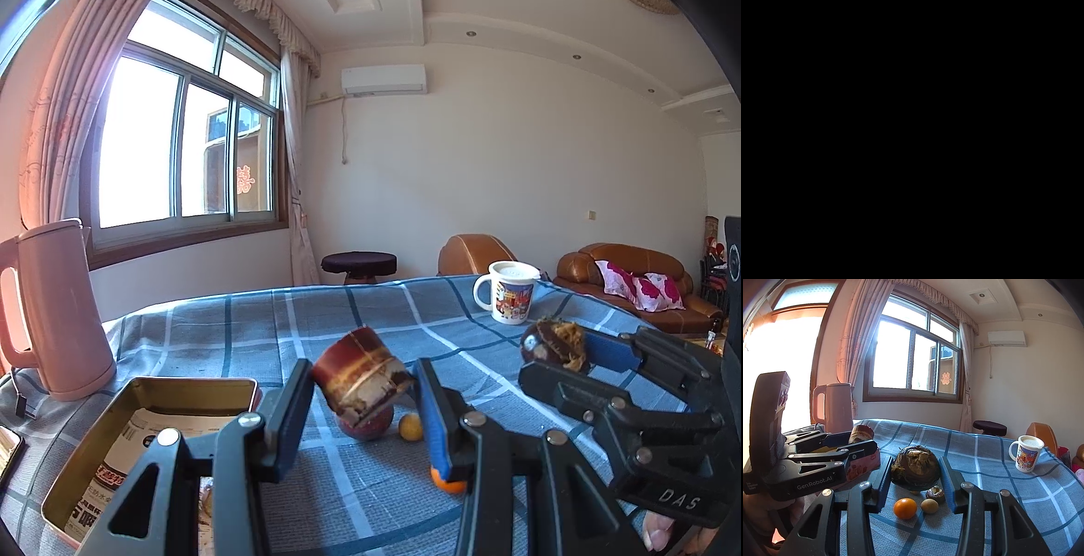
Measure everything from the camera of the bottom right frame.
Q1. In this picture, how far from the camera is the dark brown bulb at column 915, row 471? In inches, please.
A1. approx. 3.9 in

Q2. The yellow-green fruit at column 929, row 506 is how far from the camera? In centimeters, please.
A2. approx. 18.5 cm

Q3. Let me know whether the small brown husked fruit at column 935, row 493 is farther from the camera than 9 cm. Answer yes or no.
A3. yes

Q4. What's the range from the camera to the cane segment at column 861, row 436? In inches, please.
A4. approx. 6.3 in

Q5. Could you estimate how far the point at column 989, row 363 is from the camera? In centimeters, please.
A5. approx. 207.6 cm

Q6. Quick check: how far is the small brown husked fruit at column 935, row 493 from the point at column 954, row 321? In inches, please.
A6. approx. 105.1 in

